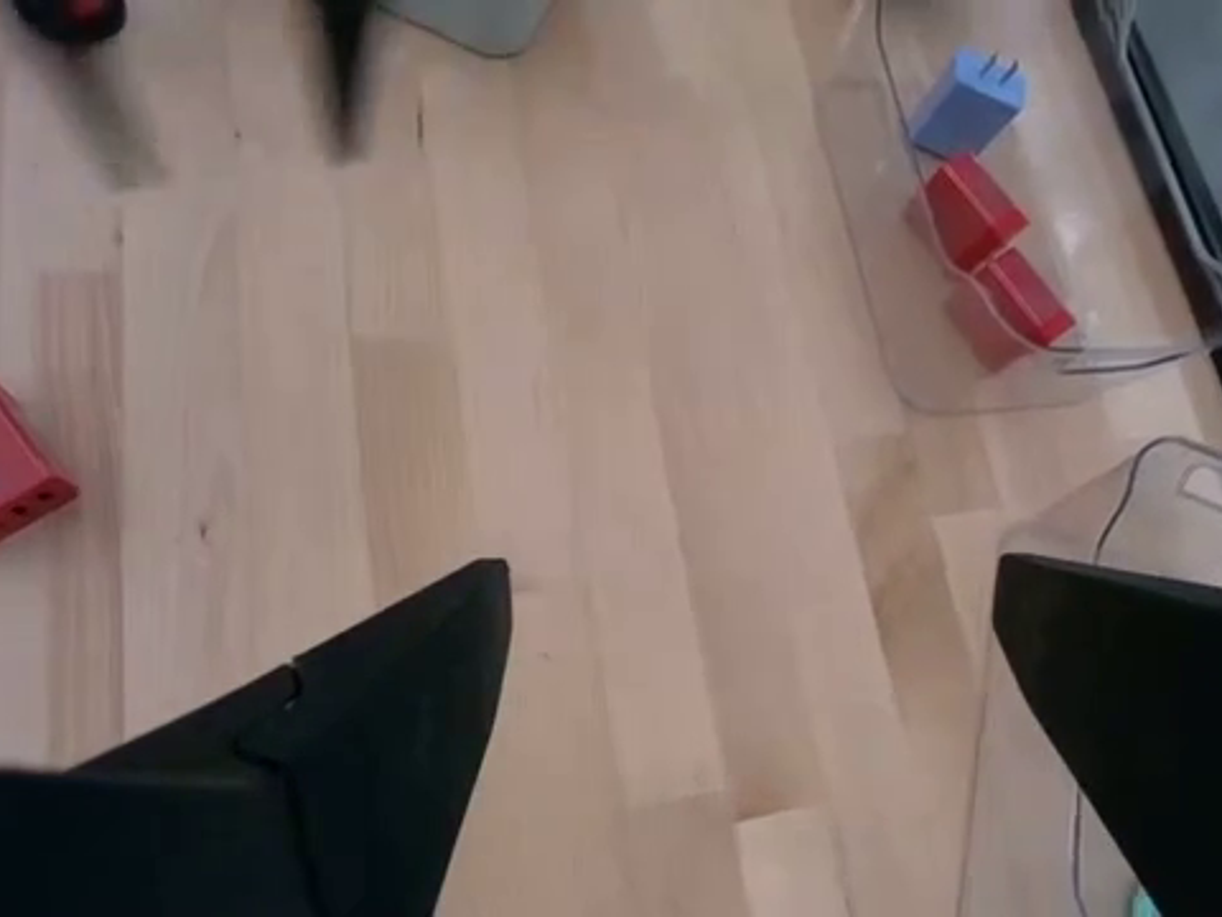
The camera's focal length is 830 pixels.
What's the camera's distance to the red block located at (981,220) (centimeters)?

Estimated at 46.1 cm.

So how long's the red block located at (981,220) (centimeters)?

About 5.9 cm.

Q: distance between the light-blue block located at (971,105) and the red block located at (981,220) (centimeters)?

Around 7.7 cm, point to point.

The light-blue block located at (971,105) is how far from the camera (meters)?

Looks like 0.482 m.

